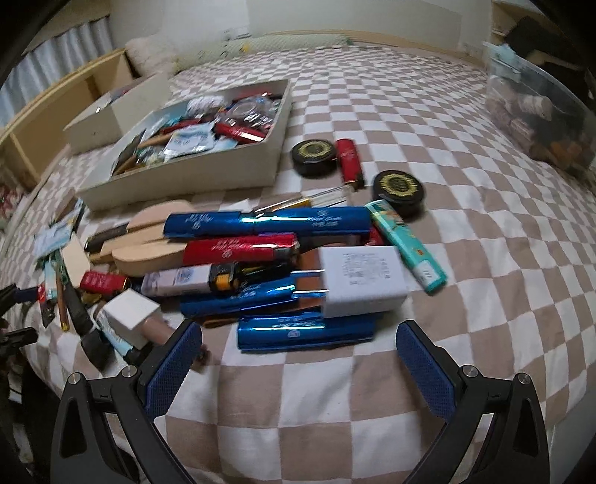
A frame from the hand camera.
The camera sees the spot at pixel [217, 444] at a depth of 0.09m.
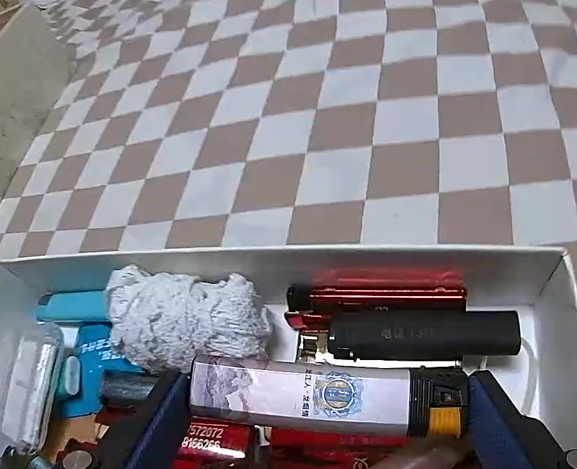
The camera sees the spot at pixel [208, 407] at a depth of 0.11m.
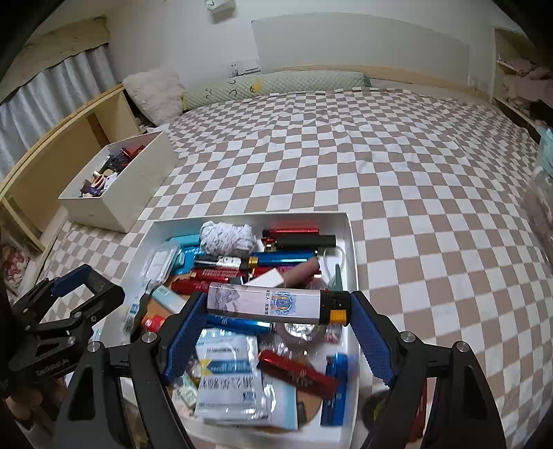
The camera sees the spot at pixel [230, 334] at a depth of 0.20m.
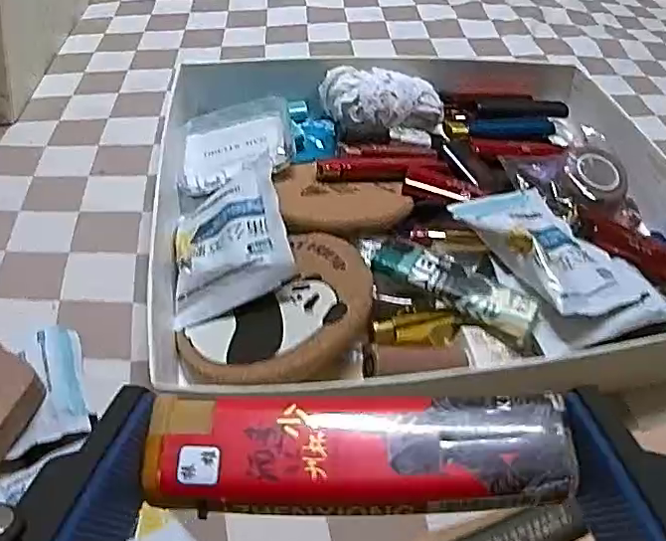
The camera sees the spot at pixel [588, 173] at a depth of 0.35m.
